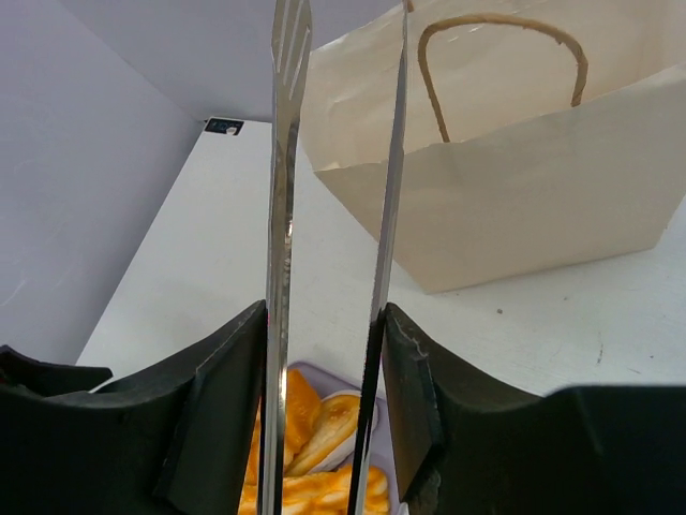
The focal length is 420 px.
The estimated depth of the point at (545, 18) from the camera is 32 cm.
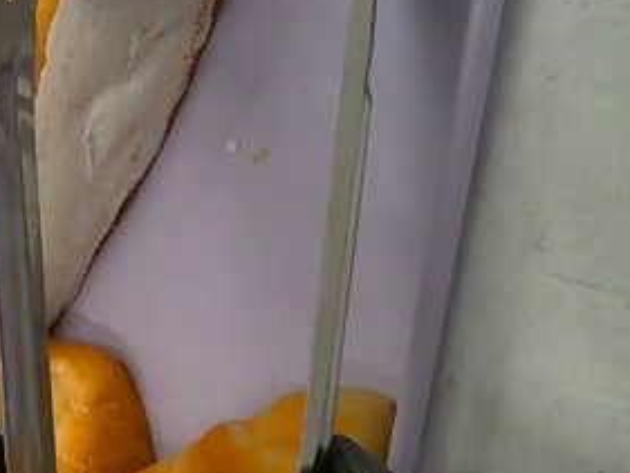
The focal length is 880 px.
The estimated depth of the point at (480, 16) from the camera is 18 cm.
